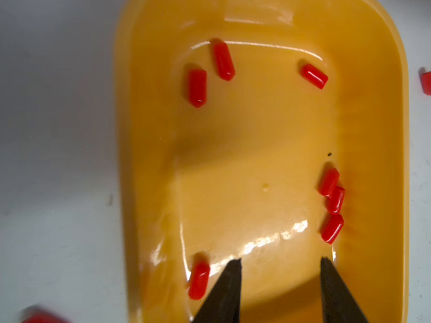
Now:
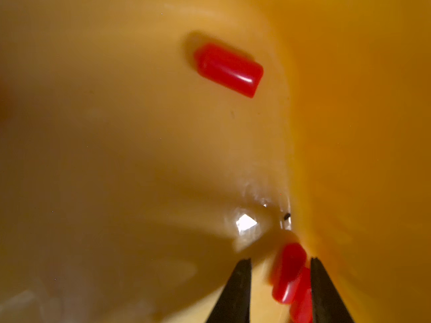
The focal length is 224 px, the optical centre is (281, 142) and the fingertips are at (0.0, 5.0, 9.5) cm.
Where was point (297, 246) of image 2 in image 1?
[333, 168]
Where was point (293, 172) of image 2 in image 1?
[334, 131]
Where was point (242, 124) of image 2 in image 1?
[315, 101]
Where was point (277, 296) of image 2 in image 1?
[322, 193]
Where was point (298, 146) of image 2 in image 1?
[338, 117]
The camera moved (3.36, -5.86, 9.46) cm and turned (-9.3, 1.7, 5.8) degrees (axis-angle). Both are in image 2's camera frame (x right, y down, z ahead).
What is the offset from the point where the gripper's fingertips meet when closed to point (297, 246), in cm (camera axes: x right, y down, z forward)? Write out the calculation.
Same point in image 1: (333, 168)
Lens distortion: small
With the camera's turn undone = (333, 168) rotated by (9.3, -1.7, -5.8) degrees = (326, 127)
Disparity in y = 127 − 246 = -119 px
Pixels from centre = 127 − 142 = -15 px
Depth = (focal length × move down − pixels from centre × move ahead) ÷ disparity = (224 × (-5.86) − (-15) × 9.46) ÷ (-119) = (-1312.64 − (-141.9)) ÷ (-119) = -1170.74 ÷ (-119) = 9.8 cm
Right of the camera ≈ 0.7 cm
Down from the camera ≈ 4.3 cm
Offset = (right, down, depth) − fingertips = (0.7, 4.3, 9.8) − (0.0, 5.0, 9.5) = (0.7, -0.7, 0.3) cm
Between the fingers? maybe
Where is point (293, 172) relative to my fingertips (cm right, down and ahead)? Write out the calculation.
Same point in image 1: (334, 131)
Lens distortion: small
With the camera's turn undone = (334, 131) rotated by (9.3, -1.7, -5.8) degrees = (325, 89)
Disparity in y = 89 − 172 = -83 px
Pixels from centre = 89 − 142 = -53 px
Depth = (focal length × move down − pixels from centre × move ahead) ÷ disparity = (224 × (-5.86) − (-53) × 9.46) ÷ (-83) = (-1312.64 − (-501.38)) ÷ (-83) = -811.26 ÷ (-83) = 9.8 cm
Right of the camera = (x − centre x) × depth ÷ focal length = (293 − 281) × 9.8 ÷ 224 = 0.5 cm
Down from the camera = (y − centre y) × depth ÷ focal length = (172 − 142) × 9.8 ÷ 224 = 1.3 cm
Offset = (right, down, depth) − fingertips = (0.5, 1.3, 9.8) − (0.0, 5.0, 9.5) = (0.5, -3.7, 0.3) cm
Between the fingers? no
